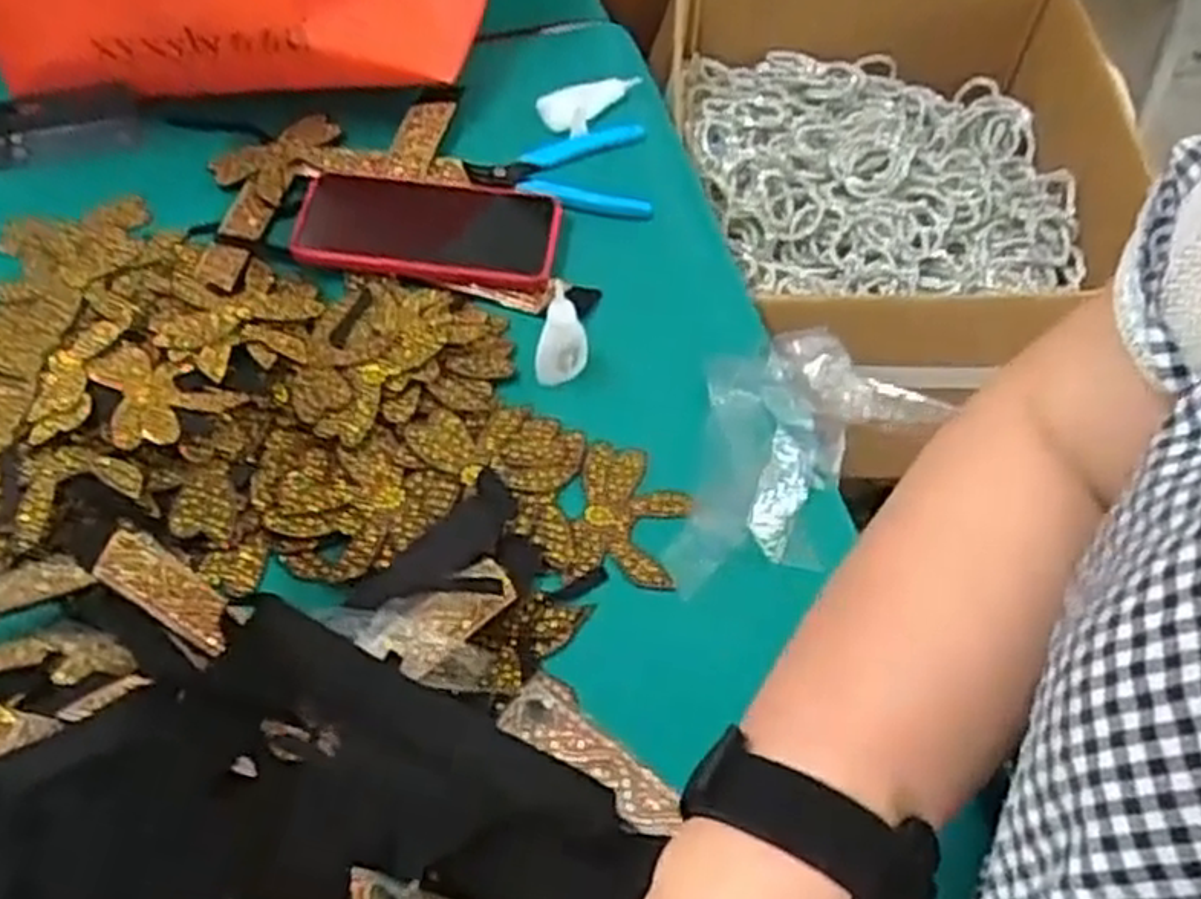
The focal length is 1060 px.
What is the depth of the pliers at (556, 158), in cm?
72.2
